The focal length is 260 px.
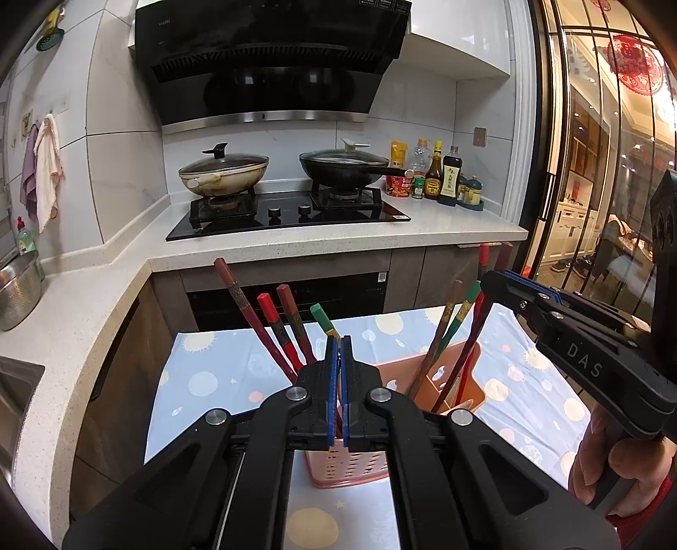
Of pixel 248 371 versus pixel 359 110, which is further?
pixel 359 110

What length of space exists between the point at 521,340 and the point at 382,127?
1.07 metres

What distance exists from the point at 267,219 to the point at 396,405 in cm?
74.8

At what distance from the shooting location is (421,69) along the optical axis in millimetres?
939

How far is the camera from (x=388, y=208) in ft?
2.90

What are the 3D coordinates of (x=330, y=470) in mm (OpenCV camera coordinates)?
(-8, 178, 189)

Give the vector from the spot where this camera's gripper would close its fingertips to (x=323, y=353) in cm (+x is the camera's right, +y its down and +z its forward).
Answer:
(-2.5, 8.8, 26.2)

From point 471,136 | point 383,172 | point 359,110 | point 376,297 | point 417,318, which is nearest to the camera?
point 417,318

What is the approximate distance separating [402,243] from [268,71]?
78.0cm

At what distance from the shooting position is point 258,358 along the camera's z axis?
1.231 feet

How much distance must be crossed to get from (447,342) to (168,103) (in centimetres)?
113.8

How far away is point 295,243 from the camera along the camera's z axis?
0.63 meters

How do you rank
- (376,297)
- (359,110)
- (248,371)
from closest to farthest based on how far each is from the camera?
(248,371) → (376,297) → (359,110)

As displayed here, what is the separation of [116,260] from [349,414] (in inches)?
29.86

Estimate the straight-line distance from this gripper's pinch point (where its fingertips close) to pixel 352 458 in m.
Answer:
0.13

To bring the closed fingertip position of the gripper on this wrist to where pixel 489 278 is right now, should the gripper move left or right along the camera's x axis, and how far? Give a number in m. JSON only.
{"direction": "right", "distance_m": 0.099}

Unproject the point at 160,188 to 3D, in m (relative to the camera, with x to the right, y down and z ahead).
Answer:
(-0.759, -0.367, 0.875)

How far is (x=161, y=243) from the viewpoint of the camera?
608 mm

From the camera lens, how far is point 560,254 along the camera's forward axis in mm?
2435

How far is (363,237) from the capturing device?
677 millimetres

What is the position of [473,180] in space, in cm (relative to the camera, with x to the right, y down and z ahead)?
(60.8, -42.4, 101.0)

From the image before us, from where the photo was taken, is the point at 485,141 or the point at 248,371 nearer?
the point at 248,371

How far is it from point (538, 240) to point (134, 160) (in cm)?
158.0

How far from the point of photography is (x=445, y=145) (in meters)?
1.20

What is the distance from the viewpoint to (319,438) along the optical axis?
65 millimetres

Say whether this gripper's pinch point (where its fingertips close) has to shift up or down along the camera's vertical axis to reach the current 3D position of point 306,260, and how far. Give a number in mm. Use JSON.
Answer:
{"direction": "up", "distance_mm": 72}

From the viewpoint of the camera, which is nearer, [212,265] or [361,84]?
[212,265]
